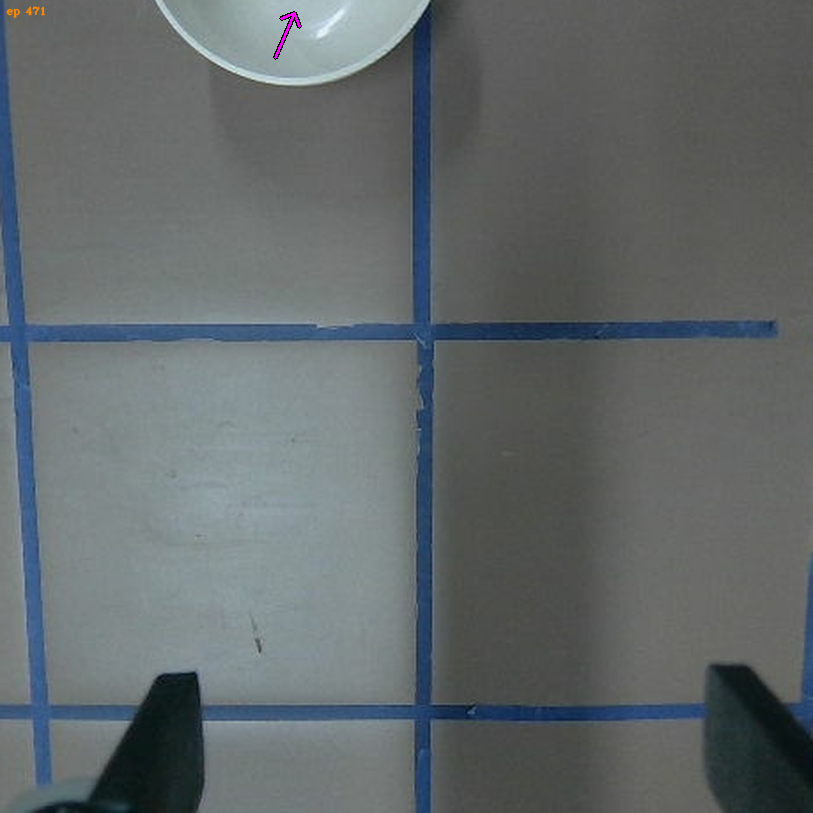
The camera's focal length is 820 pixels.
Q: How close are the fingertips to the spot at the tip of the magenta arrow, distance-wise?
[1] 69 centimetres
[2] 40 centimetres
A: [2] 40 centimetres
